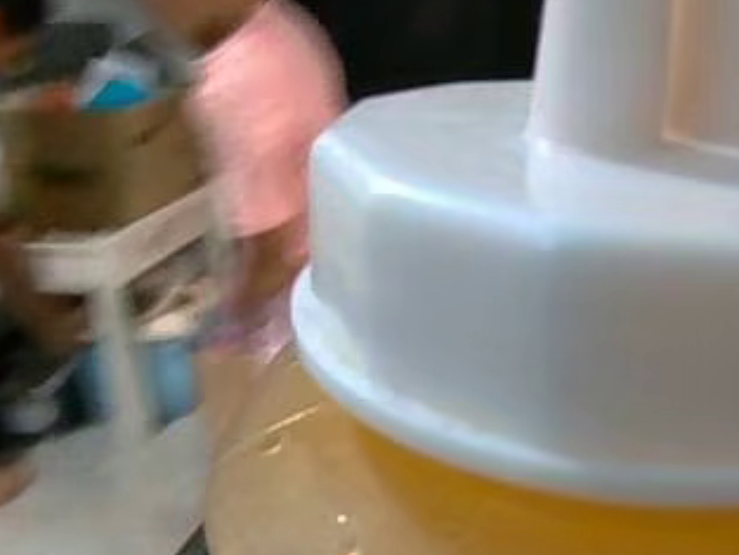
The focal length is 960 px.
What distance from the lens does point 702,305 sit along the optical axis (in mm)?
58

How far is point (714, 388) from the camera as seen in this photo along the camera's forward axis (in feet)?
0.190

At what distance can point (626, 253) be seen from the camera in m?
0.058

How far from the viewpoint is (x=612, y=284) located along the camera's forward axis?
0.058m
